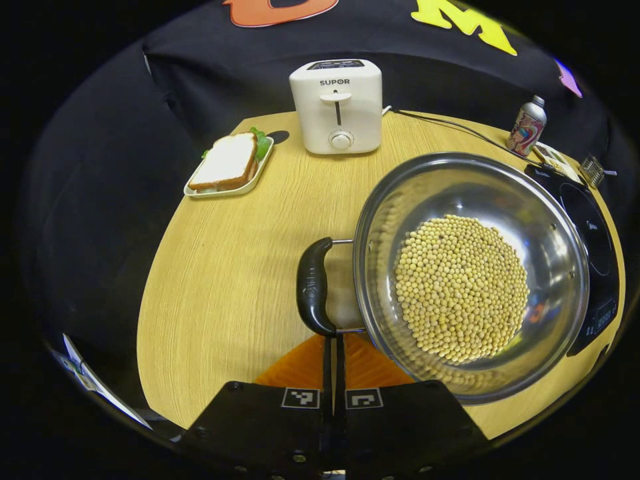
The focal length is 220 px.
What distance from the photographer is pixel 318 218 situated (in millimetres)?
237

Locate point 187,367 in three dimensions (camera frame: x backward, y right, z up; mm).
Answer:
(-160, -152, -157)

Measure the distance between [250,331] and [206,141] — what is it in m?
0.628

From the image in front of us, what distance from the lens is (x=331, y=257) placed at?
21.0cm

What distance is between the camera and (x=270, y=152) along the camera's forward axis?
30.6 centimetres

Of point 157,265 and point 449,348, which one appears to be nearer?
point 449,348

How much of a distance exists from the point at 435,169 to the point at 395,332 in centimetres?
17.5

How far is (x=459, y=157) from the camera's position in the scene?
0.167 m

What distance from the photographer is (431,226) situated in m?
0.209

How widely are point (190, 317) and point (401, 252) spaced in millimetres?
242

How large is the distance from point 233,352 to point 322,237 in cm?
16.4

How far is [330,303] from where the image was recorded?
0.186 meters

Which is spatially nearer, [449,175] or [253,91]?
[449,175]

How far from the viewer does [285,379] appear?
3.16 inches

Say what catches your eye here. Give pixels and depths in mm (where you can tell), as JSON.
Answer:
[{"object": "induction cooktop", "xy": [594, 241]}, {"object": "pot handle", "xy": [315, 286], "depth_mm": 134}, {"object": "wooden table", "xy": [234, 267], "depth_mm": 219}]

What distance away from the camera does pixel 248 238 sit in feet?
0.775

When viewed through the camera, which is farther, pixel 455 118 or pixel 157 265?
pixel 455 118

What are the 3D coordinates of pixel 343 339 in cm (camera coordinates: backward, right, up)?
(-12.3, 1.4, -7.2)
